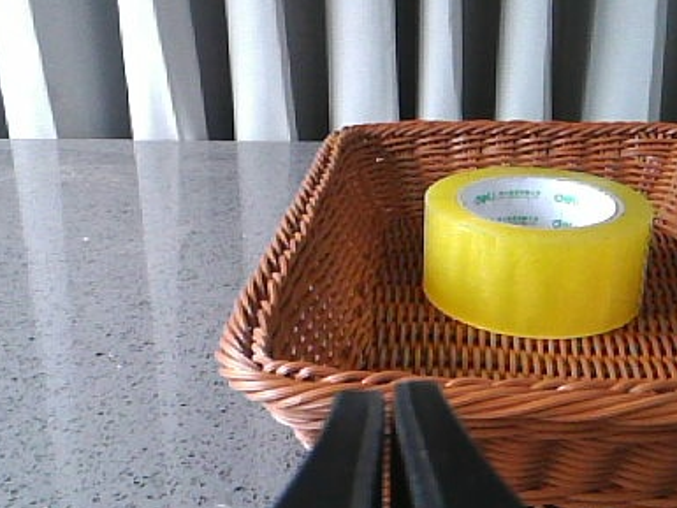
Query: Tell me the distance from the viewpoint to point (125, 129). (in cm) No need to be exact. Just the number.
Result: 82
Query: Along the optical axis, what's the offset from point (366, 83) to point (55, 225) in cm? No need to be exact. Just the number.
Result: -16
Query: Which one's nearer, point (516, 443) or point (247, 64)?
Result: point (516, 443)
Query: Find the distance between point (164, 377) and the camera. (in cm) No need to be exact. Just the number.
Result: 39
